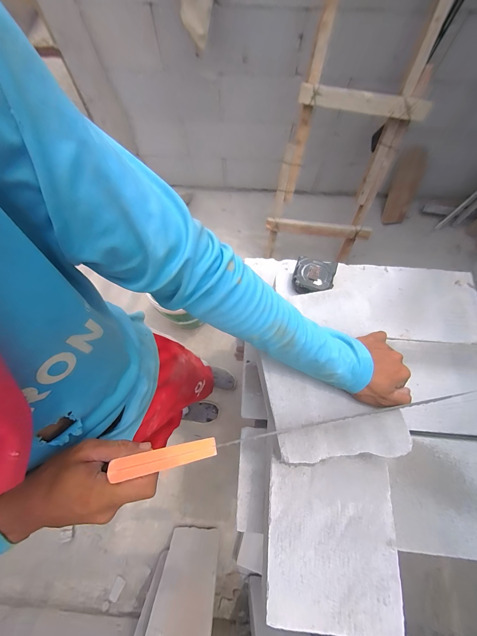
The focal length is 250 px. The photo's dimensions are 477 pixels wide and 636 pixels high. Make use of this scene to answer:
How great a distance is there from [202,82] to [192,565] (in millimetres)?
1985

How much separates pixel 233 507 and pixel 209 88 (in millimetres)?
1890

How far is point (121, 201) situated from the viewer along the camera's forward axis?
0.177 m

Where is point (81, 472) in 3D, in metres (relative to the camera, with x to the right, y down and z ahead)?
(-0.152, 0.151, 0.230)

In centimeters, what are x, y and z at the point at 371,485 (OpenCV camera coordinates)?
(21.9, 27.9, 39.9)

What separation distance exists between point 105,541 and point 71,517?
119.6 cm

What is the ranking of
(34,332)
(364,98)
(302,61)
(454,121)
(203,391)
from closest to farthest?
(34,332) → (203,391) → (364,98) → (302,61) → (454,121)

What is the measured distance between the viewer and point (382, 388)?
0.353 m

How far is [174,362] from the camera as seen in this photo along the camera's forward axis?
575 millimetres

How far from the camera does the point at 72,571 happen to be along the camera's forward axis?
975 millimetres

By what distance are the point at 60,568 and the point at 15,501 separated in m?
1.287

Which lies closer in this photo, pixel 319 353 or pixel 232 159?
pixel 319 353

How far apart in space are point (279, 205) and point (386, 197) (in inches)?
24.91

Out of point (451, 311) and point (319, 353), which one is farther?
point (451, 311)

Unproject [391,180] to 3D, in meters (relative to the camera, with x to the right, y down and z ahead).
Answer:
(0.873, -0.772, 1.483)

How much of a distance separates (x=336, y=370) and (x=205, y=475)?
1129 mm

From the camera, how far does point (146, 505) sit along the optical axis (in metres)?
1.074

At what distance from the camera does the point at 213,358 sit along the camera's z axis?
132.8 cm

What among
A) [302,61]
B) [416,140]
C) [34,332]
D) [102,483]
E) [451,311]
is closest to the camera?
[34,332]

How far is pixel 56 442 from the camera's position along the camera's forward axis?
27.2 cm

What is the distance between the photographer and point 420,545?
43.4 centimetres

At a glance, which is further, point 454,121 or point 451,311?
point 454,121

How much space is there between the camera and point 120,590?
940mm
